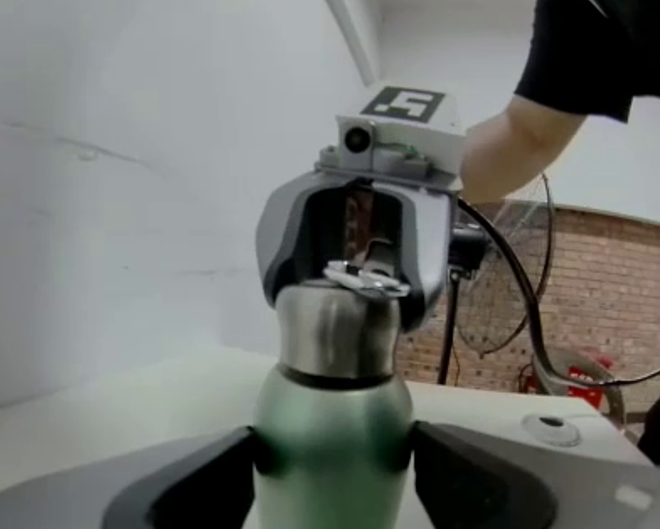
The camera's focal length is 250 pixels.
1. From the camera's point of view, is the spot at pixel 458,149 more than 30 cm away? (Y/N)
N
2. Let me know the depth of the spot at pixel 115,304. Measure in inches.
Depth: 10.3 in.
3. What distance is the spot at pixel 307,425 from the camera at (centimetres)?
Roughly 8.4 cm.
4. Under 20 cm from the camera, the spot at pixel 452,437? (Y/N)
Y
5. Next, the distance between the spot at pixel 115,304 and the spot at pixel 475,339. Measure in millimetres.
Straight line: 1530 mm.
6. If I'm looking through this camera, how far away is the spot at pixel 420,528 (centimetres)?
I'd say 9.3 cm.
